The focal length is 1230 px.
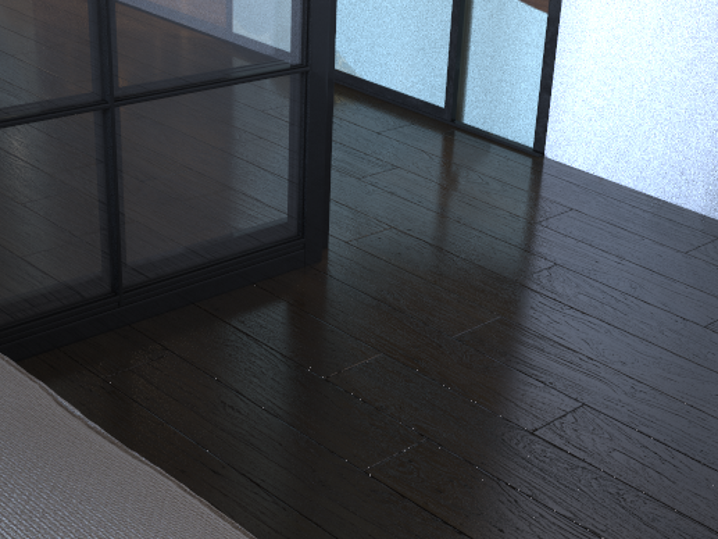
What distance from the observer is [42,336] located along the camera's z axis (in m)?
2.28

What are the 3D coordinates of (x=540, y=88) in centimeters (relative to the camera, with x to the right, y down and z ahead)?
(50, -50, 340)

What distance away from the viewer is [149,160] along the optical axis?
2.33 meters

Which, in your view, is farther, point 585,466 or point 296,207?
point 296,207

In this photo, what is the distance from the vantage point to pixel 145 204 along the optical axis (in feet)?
7.73

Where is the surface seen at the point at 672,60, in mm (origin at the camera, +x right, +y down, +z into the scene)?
(786, -525, 3046)

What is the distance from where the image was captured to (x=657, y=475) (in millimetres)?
1998

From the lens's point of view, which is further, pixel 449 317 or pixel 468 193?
pixel 468 193

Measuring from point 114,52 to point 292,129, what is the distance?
46cm

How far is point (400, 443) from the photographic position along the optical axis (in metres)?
2.06

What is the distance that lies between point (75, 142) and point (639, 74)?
5.07ft

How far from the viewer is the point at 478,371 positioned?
2295mm

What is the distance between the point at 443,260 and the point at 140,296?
699mm

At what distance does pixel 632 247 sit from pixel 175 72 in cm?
117

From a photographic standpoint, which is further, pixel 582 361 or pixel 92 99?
pixel 582 361

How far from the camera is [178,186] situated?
240 centimetres

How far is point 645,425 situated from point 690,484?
18 centimetres

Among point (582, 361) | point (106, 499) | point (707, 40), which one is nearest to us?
point (106, 499)

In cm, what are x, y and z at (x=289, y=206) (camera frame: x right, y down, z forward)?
(-14, -13, 261)

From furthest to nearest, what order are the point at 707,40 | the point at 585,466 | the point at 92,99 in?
the point at 707,40, the point at 92,99, the point at 585,466

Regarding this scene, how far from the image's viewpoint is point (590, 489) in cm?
195

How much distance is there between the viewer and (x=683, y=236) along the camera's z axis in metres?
2.95

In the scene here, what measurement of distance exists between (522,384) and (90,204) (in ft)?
2.78
